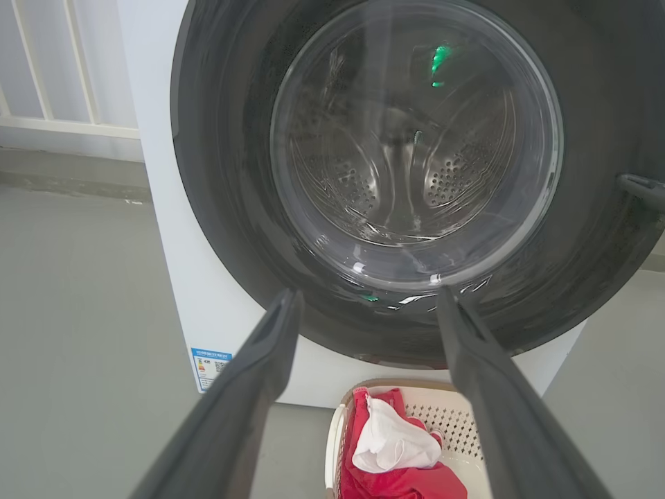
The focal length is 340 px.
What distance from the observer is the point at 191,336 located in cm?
56.7

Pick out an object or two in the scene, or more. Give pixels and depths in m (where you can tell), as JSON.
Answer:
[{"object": "door", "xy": [224, 172], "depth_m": 0.398}, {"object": "white railing", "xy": [29, 125]}]

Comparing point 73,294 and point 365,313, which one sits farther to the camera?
point 73,294

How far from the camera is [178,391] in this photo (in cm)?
66.9

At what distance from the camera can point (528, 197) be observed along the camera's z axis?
0.369 meters

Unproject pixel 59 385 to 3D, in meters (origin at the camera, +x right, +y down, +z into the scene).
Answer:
(-0.528, 0.264, 0.675)

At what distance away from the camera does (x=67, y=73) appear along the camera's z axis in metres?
1.347

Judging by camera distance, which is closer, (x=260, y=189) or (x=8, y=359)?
(x=260, y=189)

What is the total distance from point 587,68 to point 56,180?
170.7 cm

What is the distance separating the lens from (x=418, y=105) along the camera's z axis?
379mm

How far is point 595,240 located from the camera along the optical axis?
0.339m

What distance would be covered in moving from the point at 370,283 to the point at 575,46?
0.333 m

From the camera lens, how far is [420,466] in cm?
43.7

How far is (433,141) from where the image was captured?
1.300 feet

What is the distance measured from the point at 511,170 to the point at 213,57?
337 mm

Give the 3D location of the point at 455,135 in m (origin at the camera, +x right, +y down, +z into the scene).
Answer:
(0.146, -0.134, 0.385)

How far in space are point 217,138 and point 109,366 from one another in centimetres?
59.7

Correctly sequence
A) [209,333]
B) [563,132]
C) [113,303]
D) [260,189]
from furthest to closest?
[113,303], [209,333], [260,189], [563,132]
